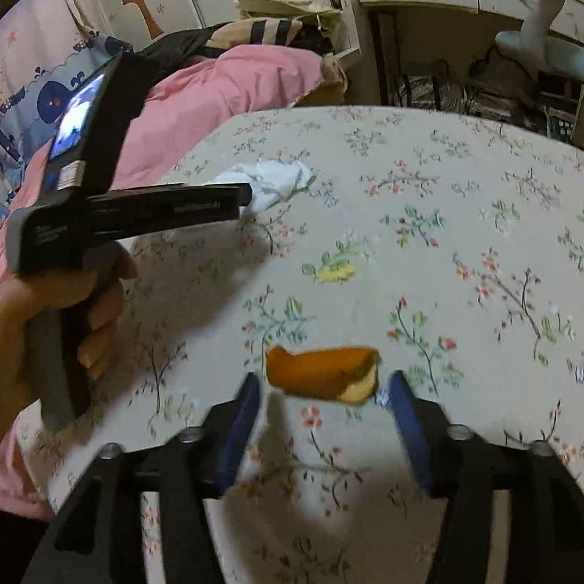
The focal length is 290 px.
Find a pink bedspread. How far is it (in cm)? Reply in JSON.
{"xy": [213, 101], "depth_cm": 35.0}
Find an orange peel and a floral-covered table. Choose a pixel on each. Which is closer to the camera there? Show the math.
Orange peel: at (325, 373), depth ≈ 11.8 cm
Floral-covered table: at (490, 218), depth ≈ 16.4 cm
Comparison: 11.8 < 16.4
Closer: orange peel
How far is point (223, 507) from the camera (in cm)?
10.7
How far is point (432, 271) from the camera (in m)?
0.15
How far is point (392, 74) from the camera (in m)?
0.93
